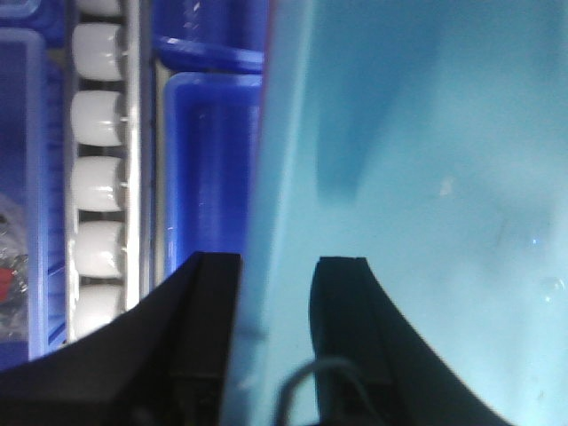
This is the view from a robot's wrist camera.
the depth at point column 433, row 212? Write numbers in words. Eighteen centimetres.
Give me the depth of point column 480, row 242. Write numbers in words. Eighteen centimetres.
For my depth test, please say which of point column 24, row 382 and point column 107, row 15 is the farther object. Point column 107, row 15.
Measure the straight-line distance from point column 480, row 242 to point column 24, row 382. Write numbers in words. Seventeen centimetres.
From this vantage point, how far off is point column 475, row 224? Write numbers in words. Eighteen centimetres.
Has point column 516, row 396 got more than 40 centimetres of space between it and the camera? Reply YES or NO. NO.
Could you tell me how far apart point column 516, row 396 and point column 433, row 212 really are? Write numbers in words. Nine centimetres.
